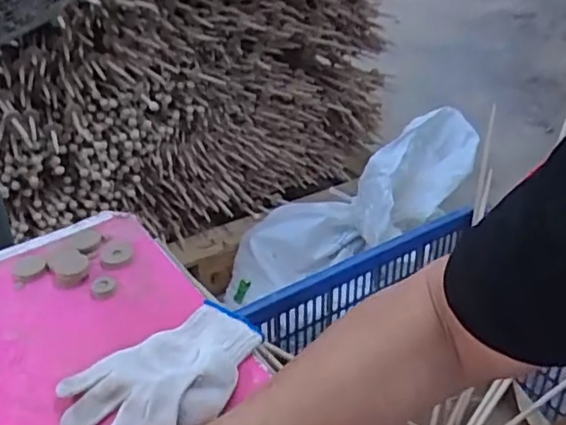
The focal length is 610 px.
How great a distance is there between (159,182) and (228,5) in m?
0.448

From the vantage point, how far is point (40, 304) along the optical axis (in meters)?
0.605

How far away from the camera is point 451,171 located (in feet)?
4.386

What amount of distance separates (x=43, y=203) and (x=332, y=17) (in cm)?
85.2

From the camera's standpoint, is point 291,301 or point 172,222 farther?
point 172,222

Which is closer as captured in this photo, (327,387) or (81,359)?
(327,387)

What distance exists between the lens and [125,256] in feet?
2.173

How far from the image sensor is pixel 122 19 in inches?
50.78

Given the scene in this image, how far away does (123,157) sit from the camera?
4.579ft

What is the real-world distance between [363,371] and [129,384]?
0.227 metres

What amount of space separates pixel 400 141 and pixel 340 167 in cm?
46.1

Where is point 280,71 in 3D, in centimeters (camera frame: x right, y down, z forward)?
(-0.7, -35.8, 154.1)

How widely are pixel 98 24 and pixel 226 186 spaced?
50.3cm

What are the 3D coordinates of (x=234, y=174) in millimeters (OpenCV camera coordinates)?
(-125, -99, 1566)

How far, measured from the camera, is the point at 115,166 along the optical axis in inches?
54.72

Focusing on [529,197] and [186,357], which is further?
[186,357]

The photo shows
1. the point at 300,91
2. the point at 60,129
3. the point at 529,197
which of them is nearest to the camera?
the point at 529,197

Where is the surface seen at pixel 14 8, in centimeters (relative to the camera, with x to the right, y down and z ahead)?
(-52.4, -39.7, 116.3)

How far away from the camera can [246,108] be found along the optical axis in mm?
1518

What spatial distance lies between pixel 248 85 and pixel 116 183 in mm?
401

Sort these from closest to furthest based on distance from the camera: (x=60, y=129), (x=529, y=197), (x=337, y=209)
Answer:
1. (x=529, y=197)
2. (x=60, y=129)
3. (x=337, y=209)

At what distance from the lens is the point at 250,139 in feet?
5.085

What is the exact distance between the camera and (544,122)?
2.287m
